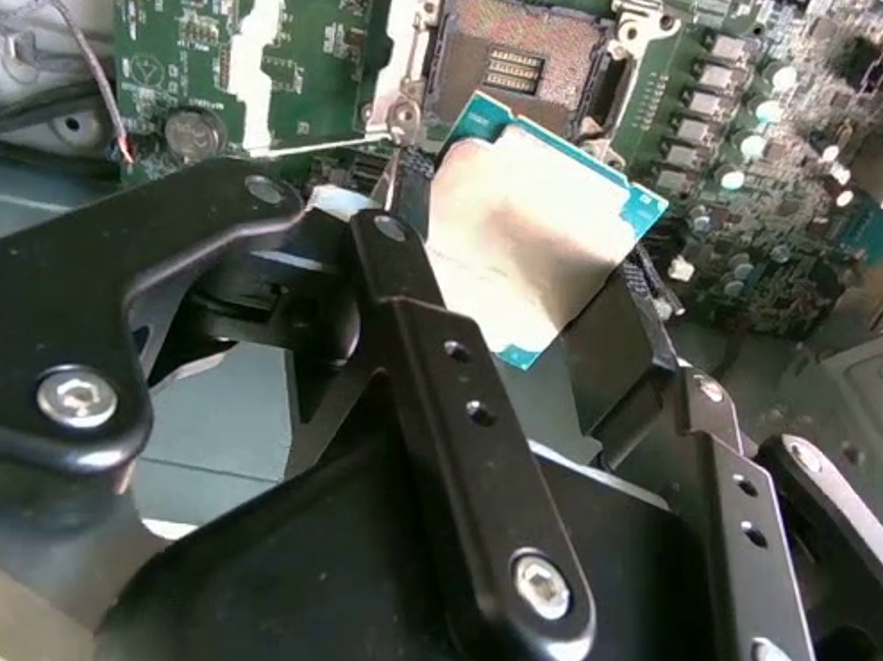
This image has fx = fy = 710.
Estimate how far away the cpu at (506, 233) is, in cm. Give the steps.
Real span ≈ 4.3 cm
Edge pixels: (430, 187), (599, 289)
Span in pixels = √((599 - 430)² + (289 - 187)²) = 197 px
Distance from the camera = focal length · real span / span in pixels = 710 · 4.3 / 197 = 15.5 cm
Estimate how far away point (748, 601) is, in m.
0.076
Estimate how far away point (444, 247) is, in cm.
14.9
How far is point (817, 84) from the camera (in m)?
0.255
